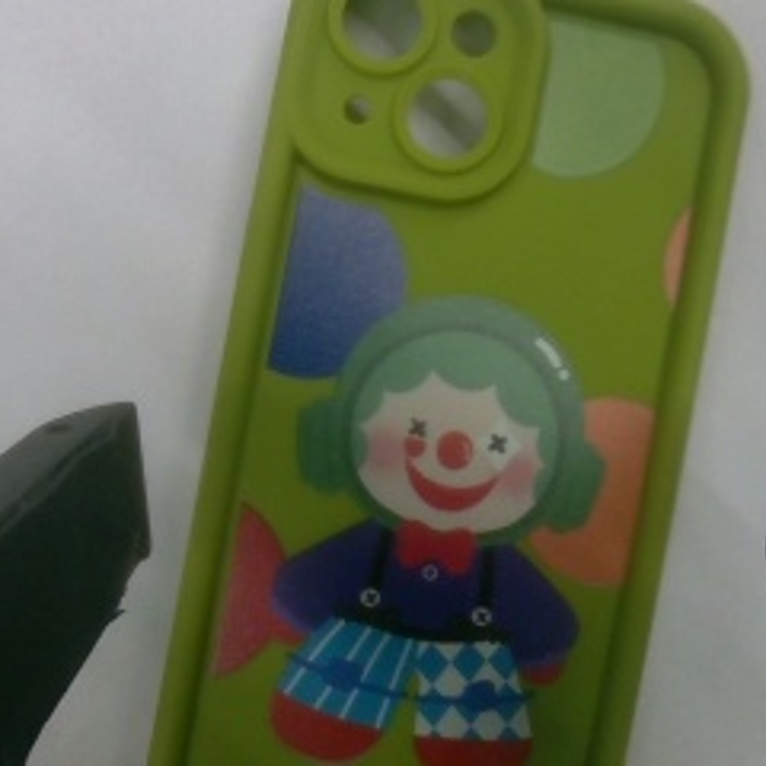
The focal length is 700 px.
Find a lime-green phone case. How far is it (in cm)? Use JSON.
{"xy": [473, 298], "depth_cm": 11.4}
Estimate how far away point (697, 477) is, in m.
0.13
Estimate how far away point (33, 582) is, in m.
0.06
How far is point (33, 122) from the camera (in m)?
0.12
